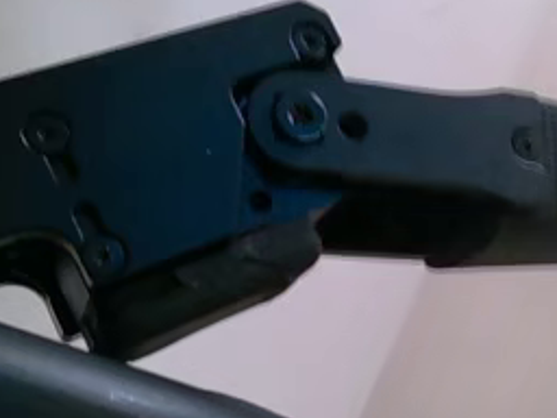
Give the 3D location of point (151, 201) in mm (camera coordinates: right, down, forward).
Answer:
(-12, -1, 85)

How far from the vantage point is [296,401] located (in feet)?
1.840

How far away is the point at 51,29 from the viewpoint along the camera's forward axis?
29.8 centimetres

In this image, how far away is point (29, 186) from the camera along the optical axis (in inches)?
3.22

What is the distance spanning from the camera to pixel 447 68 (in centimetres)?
65.2

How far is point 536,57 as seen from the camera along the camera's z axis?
0.840 m

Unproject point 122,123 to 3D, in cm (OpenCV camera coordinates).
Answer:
(-1.5, -0.8, 8.6)

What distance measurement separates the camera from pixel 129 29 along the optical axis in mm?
333

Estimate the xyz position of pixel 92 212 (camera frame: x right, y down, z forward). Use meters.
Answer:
(-0.017, 0.000, 0.083)

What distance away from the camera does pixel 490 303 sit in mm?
714

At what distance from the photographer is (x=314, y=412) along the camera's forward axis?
594 mm

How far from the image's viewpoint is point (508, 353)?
2.269ft
